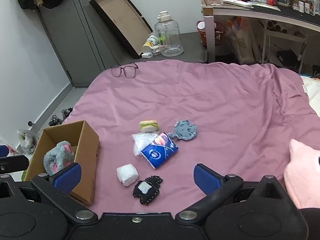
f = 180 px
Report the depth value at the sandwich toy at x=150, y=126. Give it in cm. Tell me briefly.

Along the camera's viewing axis, the sandwich toy at x=150, y=126 is 45.0cm out.

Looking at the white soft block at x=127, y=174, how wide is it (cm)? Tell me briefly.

The estimated width of the white soft block at x=127, y=174 is 4.7cm.

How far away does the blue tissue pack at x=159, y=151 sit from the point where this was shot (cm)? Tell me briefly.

The camera is separated from the blue tissue pack at x=159, y=151 by 39.1cm.

